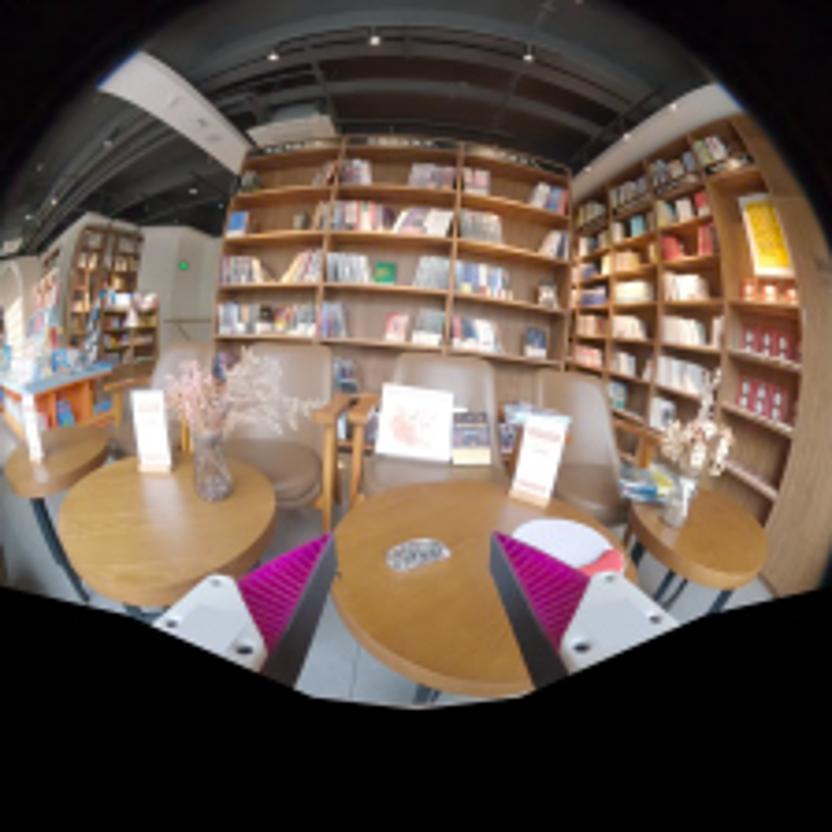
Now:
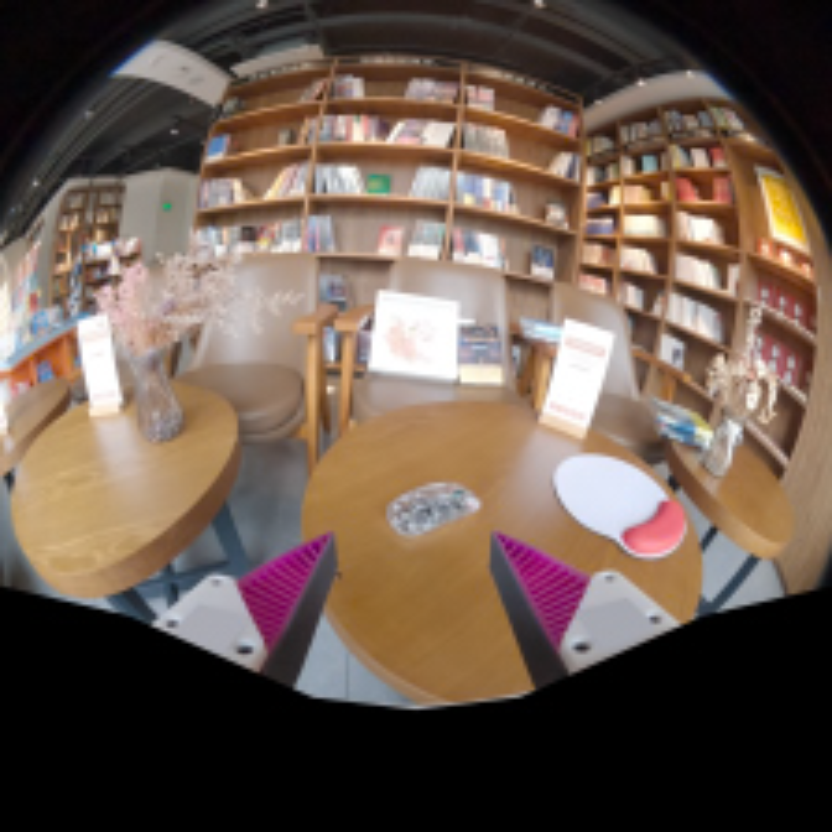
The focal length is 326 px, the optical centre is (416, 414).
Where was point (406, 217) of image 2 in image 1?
[410, 304]
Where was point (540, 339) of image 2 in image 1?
[519, 425]
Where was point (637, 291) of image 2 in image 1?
[629, 358]
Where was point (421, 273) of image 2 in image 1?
[421, 366]
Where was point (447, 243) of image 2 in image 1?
[447, 330]
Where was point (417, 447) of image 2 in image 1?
[410, 515]
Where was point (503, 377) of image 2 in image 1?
[490, 457]
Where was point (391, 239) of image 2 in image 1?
[397, 326]
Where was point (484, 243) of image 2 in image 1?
[481, 328]
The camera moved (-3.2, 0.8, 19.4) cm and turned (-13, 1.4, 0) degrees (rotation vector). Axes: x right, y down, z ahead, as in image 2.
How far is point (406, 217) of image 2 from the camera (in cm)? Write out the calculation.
Match in image 1: (410, 304)
Lens distortion: too large to triangulate
Depth by eye ≈ 194.4 cm
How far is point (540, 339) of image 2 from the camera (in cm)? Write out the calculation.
Match in image 1: (519, 425)
Lens distortion: too large to triangulate
Depth by eye ≈ 90.4 cm
